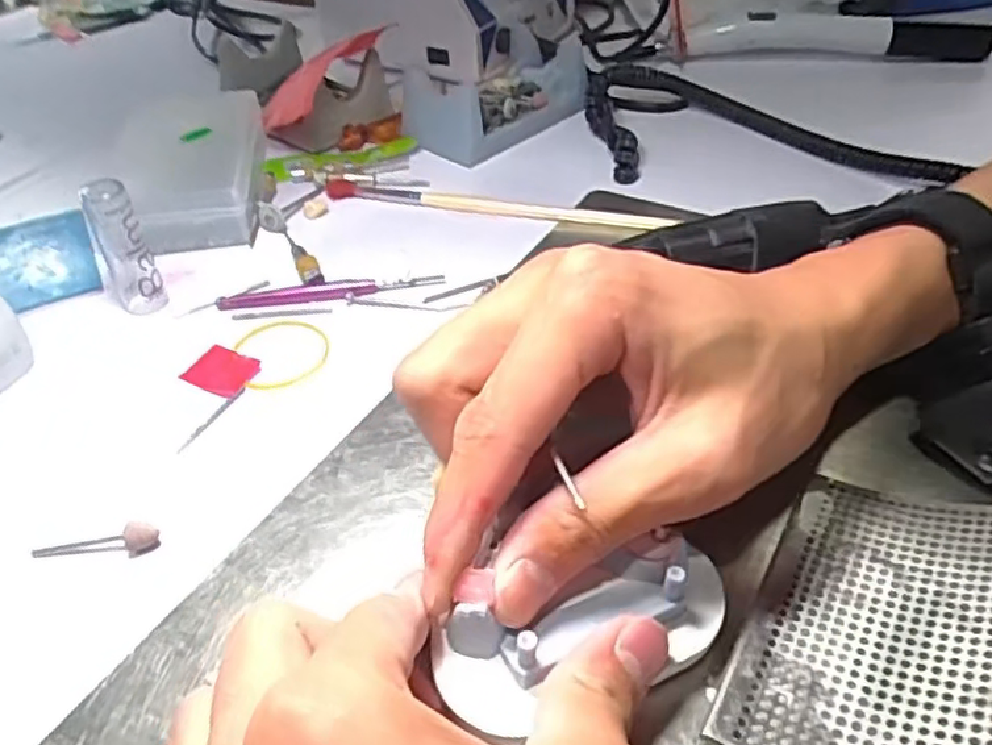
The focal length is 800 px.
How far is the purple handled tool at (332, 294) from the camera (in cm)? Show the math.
Edge pixels: (197, 307), (444, 282)
Physical span parallel to the image plane: about 10.9 cm
Span in pixels = sqrt((444 - 197)^2 + (307 - 282)^2) = 248 px
Depth = focal length * physical span / span in pixels = 800 * 10.9 / 248 = 35.2 cm
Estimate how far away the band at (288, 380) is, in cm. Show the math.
Edge pixels: (232, 347), (330, 347)
Physical span parallel to the image plane: about 4.1 cm
Span in pixels = 330 - 232 = 98 px
Depth = focal length * physical span / span in pixels = 800 * 4.1 / 98 = 33.5 cm
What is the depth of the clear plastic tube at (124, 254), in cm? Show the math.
Edge pixels: (91, 181), (144, 315)
Physical span parallel to the image plane: about 6.2 cm
Span in pixels = sqrt((144 - 91)^2 + (315 - 181)^2) = 144 px
Depth = focal length * physical span / span in pixels = 800 * 6.2 / 144 = 34.4 cm
